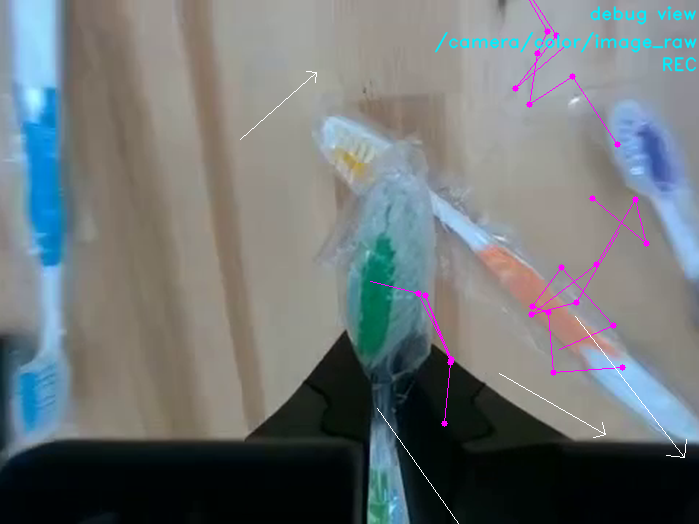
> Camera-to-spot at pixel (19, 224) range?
~6 in
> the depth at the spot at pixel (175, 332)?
~7 in
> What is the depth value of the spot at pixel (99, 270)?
~7 in
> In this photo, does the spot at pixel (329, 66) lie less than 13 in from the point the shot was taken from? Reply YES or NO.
YES
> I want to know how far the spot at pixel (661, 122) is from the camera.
~6 in
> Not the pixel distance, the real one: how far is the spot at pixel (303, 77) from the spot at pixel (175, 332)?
~4 in
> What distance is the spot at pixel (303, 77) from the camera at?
~6 in
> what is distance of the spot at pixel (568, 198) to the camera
~6 in
